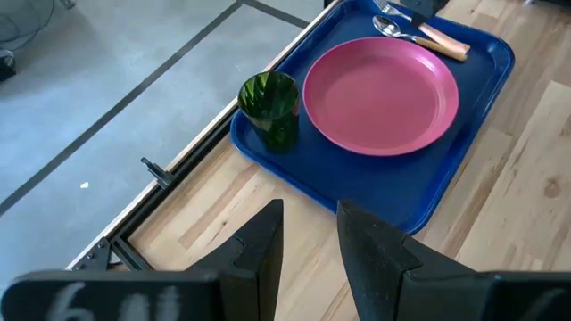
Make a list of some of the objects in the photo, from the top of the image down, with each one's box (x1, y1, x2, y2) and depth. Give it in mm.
1. blue tray: [230, 0, 515, 234], 440 mm
2. silver fork: [373, 0, 470, 54], 538 mm
3. spoon with wooden handle: [373, 15, 468, 62], 576 mm
4. pink plate: [303, 37, 459, 156], 515 mm
5. green cup: [238, 71, 300, 152], 466 mm

